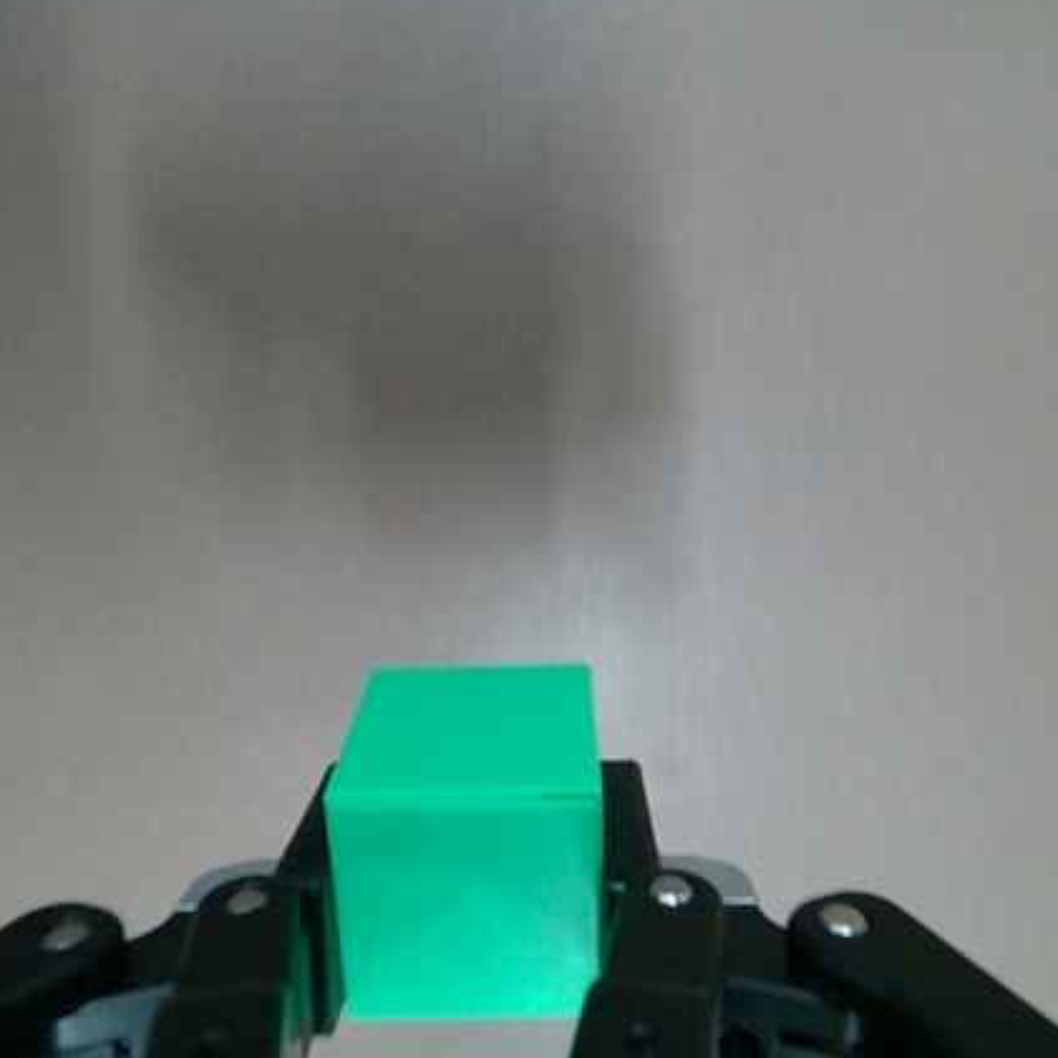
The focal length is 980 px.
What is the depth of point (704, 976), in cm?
9.7
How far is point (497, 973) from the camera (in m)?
0.126
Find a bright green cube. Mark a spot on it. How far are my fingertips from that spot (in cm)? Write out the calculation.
Where the fingertips would meet: pixel (483, 812), depth ≈ 16.4 cm
Bright green cube: pixel (467, 787), depth ≈ 12.4 cm
Ahead = object depth − fingertip depth = 12.4 − 16.4 = -4.0 cm
Right of the fingertips ≈ 0.1 cm
Down from the fingertips ≈ -1.8 cm
Total distance = √(ahead² + right² + down²) = √((-4.0)² + 0.1² + (-1.8)²) = 4.4 cm
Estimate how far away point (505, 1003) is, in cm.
12.6
